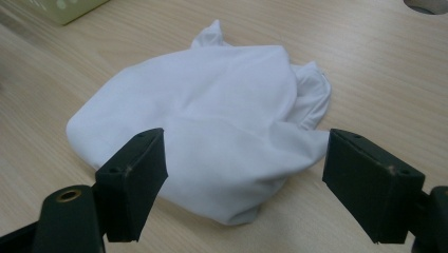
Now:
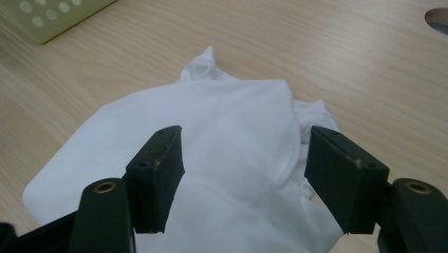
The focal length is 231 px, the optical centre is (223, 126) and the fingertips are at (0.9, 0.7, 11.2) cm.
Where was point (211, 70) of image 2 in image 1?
[219, 38]
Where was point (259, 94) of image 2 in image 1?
[260, 56]
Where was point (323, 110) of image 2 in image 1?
[315, 67]
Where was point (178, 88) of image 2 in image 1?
[189, 54]
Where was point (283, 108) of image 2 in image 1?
[281, 67]
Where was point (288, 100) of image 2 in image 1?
[285, 61]
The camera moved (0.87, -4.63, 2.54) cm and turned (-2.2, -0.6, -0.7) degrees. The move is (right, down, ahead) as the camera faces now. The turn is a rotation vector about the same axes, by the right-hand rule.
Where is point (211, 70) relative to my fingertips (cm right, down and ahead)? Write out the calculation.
In image 1: (219, 38)
Lens distortion: small
Corrected for the turn = (219, 38) rotated by (2.2, 0.6, 0.7) degrees = (223, 28)
Parallax in y = 28 - 70 = -42 px
Pixels from centre = 28 - 126 = -98 px
Depth = (focal length · move down - pixels from centre · move ahead) / parallax = (231 · (-4.63) - (-98) · 2.54) / (-42) = (-1069.53 - (-248.92)) / (-42) = -820.61 / (-42) = 19.5 cm
Right of the camera = (x - centre x) · depth / focal length = (211 - 223) · 19.5 / 231 = -1.0 cm
Down from the camera = (y - centre y) · depth / focal length = (70 - 126) · 19.5 / 231 = -4.7 cm
Offset = (right, down, depth) - fingertips = (-1.0, -4.7, 19.5) - (0.9, 0.7, 11.2) = (-1.9, -5.4, 8.3) cm
Between the fingers? no
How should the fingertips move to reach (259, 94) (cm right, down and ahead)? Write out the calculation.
In image 1: (260, 56)
Lens distortion: small
Corrected for the turn = (260, 56) rotated by (2.2, 0.6, 0.7) degrees = (264, 47)
Parallax in y = 47 - 94 = -47 px
Pixels from centre = 47 - 126 = -79 px
Depth = (focal length · move down - pixels from centre · move ahead) / parallax = (231 · (-4.63) - (-79) · 2.54) / (-47) = (-1069.53 - (-200.66)) / (-47) = -868.87 / (-47) = 18.5 cm
Right of the camera = (x - centre x) · depth / focal length = (259 - 223) · 18.5 / 231 = 2.9 cm
Down from the camera = (y - centre y) · depth / focal length = (94 - 126) · 18.5 / 231 = -2.6 cm
Offset = (right, down, depth) - fingertips = (2.9, -2.6, 18.5) - (0.9, 0.7, 11.2) = (2.0, -3.3, 7.3) cm
Between the fingers? no
